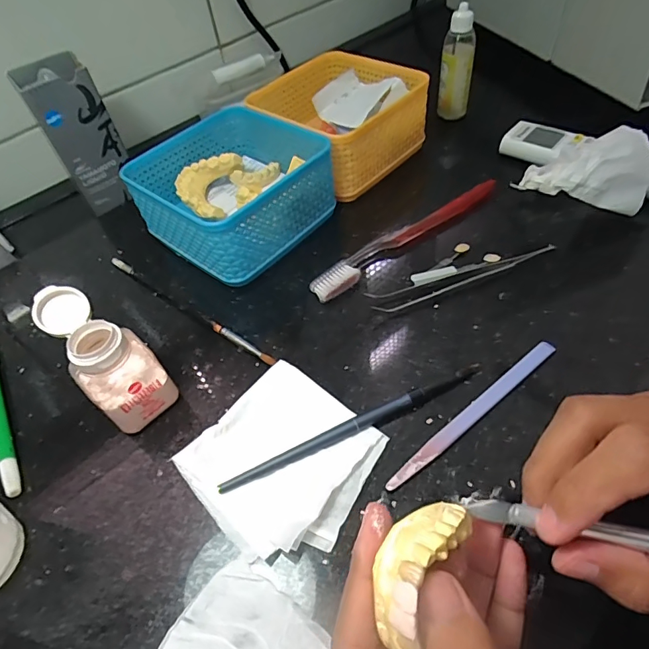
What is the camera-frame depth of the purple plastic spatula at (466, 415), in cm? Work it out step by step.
Opposite edges: (386, 490), (550, 343)
Real size across the view: about 12.9 cm
Size in pixels = sqrt((550 - 386)^2 + (490 - 343)^2) = 220 px
Focal length: about 450 px
Distance from the camera = focal length * real size / size in pixels = 450 * 12.9 / 220 = 26.4 cm
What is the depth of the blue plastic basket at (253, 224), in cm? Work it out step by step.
Opposite edges: (156, 238), (328, 140)
Real size across the view: about 16.7 cm
Size in pixels = sqrt((328 - 156)^2 + (238 - 140)^2) = 198 px
Distance from the camera = focal length * real size / size in pixels = 450 * 16.7 / 198 = 38.0 cm
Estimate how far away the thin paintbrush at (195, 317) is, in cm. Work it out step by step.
Opposite edges: (110, 260), (273, 364)
Real size across the view: about 14.6 cm
Size in pixels = sqrt((273 - 110)^2 + (364 - 260)^2) = 193 px
Distance from the camera = focal length * real size / size in pixels = 450 * 14.6 / 193 = 34.0 cm
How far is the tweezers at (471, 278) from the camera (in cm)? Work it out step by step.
Opposite edges: (369, 298), (556, 246)
Real size across the view: about 14.2 cm
Size in pixels = sqrt((556 - 369)^2 + (298 - 246)^2) = 194 px
Distance from the camera = focal length * real size / size in pixels = 450 * 14.2 / 194 = 32.9 cm
